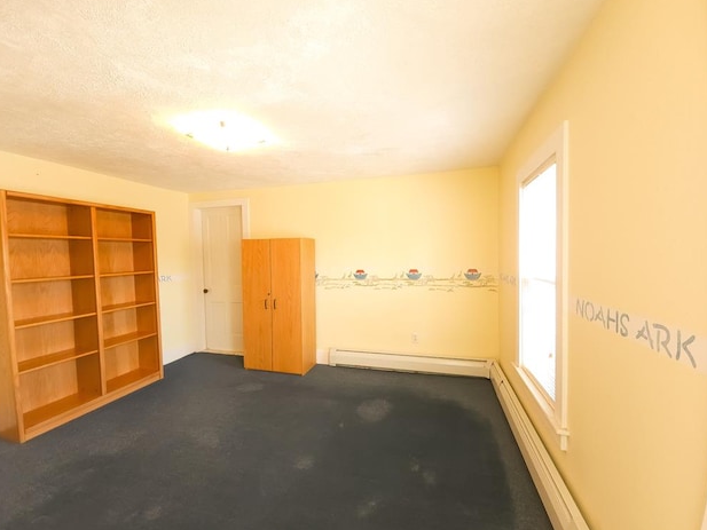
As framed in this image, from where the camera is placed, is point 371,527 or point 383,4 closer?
point 383,4

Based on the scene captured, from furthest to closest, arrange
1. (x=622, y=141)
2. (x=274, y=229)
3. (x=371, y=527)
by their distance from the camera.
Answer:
(x=274, y=229), (x=371, y=527), (x=622, y=141)

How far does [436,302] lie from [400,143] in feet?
6.52

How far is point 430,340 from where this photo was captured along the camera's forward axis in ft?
12.4

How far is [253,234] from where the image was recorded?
14.4ft

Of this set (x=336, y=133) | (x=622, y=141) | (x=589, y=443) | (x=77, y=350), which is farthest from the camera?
(x=77, y=350)

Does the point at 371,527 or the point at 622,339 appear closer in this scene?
the point at 622,339

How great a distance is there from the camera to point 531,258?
247 centimetres

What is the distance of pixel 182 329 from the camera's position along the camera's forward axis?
14.8ft

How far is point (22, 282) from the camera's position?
2544 mm

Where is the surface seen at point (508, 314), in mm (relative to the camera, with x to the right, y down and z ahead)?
(1581, 503, 3068)

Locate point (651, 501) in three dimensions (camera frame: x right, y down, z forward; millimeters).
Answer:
(957, 762, 960)

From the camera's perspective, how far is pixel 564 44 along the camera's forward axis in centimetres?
144

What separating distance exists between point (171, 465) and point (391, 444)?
1.63m

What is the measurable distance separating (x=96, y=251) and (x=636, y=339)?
4088 mm

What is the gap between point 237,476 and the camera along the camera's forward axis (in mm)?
2046

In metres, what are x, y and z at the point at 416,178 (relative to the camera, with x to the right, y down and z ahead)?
(0.79, -1.09, 3.76)

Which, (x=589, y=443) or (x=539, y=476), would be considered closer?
(x=589, y=443)

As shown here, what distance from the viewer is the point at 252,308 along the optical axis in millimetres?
3925

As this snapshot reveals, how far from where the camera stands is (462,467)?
2082mm

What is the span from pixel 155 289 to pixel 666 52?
4477 millimetres

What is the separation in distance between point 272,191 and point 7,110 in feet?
8.44

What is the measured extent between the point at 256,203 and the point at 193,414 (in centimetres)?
278
